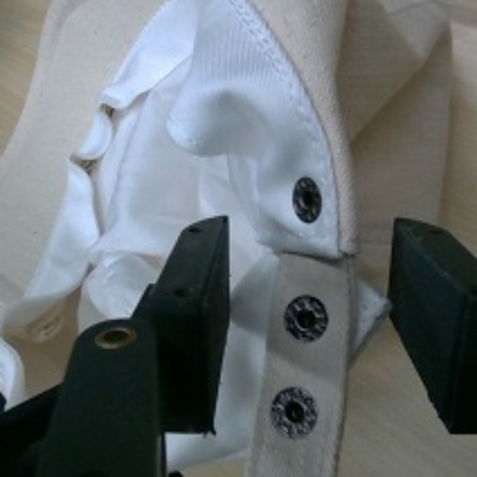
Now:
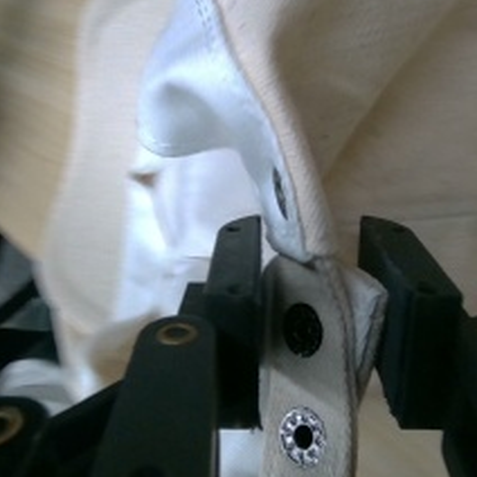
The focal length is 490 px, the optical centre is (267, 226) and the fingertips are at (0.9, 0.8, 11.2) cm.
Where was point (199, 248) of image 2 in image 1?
[128, 241]
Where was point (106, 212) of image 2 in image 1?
[41, 194]
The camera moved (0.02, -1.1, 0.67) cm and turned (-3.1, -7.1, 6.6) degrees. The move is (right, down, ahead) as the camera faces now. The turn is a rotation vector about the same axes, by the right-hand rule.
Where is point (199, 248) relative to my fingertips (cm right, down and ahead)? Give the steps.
Match in image 1: (128, 241)
Lens distortion: small
Corrected for the turn = (128, 241) rotated by (3.1, 7.1, -6.6) degrees = (193, 226)
Parallax in y = 226 - 248 = -22 px
Pixels from centre = 226 - 226 = 0 px
Depth = (focal length · move down - pixels from centre · move ahead) / parallax = (490 · (-1.1) - 0 · 0.67) / (-22) = (-539 - 0) / (-22) = -539 / (-22) = 24.5 cm
Right of the camera = (x - centre x) · depth / focal length = (199 - 267) · 24.5 / 490 = -3.4 cm
Down from the camera = (y - centre y) · depth / focal length = (248 - 226) · 24.5 / 490 = 1.1 cm
Offset = (right, down, depth) - fingertips = (-3.4, 1.1, 24.5) - (0.9, 0.8, 11.2) = (-4.3, 0.3, 13.3) cm
Between the fingers? no
